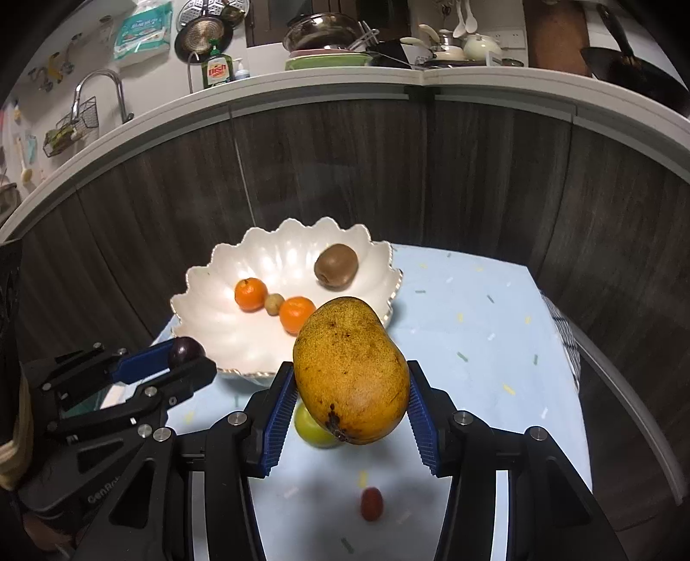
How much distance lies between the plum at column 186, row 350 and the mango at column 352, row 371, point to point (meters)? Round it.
0.10 m
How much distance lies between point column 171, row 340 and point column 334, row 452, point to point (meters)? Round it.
0.16 m
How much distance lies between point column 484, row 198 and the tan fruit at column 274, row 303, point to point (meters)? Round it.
0.44 m
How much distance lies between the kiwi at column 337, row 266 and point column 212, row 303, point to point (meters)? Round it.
0.18 m
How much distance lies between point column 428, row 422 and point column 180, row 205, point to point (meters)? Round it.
0.58 m
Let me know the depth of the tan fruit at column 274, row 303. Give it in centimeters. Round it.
Roughly 33 cm from the viewpoint.
